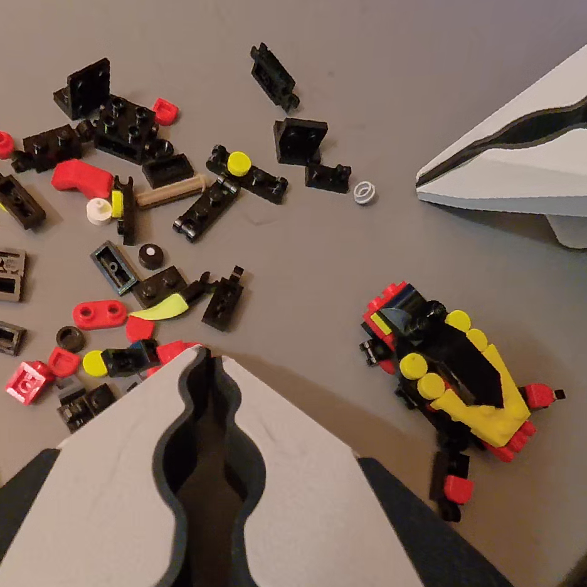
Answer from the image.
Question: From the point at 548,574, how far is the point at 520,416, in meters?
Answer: 0.056 m.

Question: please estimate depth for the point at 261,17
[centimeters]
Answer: 23.2 cm.

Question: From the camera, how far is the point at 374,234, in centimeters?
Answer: 20.3 cm.

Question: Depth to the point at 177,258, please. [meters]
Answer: 0.170 m.

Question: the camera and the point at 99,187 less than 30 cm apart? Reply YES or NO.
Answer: YES.

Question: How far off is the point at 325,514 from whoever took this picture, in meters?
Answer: 0.079 m.

